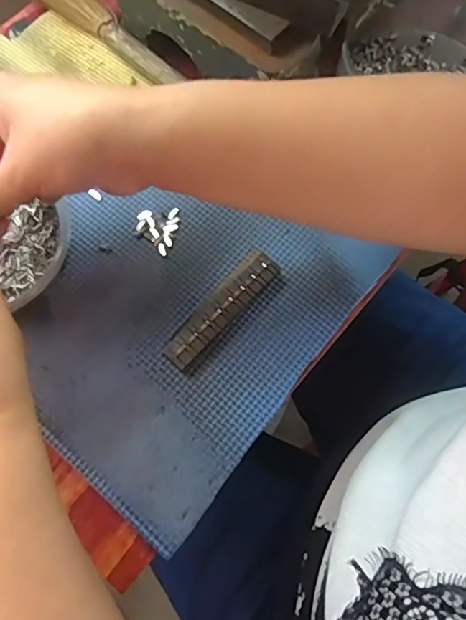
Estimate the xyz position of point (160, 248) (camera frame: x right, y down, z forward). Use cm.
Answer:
(-5.3, -4.5, 37.5)

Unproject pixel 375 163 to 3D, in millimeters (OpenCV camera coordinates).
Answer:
(71, -73, 259)

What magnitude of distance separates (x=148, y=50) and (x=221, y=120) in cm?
22.7

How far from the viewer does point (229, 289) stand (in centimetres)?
35.5

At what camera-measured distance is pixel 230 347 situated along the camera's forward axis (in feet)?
1.154

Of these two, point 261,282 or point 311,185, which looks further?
point 261,282

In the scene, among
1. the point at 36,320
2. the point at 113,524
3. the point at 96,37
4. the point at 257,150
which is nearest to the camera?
the point at 257,150

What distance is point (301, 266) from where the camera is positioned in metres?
0.374

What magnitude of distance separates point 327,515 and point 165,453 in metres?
0.141

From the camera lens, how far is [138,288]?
36.6 cm

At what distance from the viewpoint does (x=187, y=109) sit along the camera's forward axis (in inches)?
9.27

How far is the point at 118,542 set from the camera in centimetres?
32.1

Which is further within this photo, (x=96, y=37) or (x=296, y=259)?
(x=96, y=37)

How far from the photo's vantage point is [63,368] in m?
0.349

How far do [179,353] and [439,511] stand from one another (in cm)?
17.8

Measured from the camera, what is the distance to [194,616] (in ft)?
1.623

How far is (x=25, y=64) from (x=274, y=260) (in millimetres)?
276

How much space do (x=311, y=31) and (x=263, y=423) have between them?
26.6 cm

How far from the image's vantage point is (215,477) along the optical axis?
0.326 m

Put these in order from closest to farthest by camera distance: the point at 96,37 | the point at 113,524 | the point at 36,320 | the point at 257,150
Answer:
the point at 257,150 → the point at 113,524 → the point at 36,320 → the point at 96,37

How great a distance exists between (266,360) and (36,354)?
0.158 meters

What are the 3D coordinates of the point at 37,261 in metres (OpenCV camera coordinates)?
(-0.130, -0.032, 0.340)

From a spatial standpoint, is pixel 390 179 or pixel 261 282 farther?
pixel 261 282
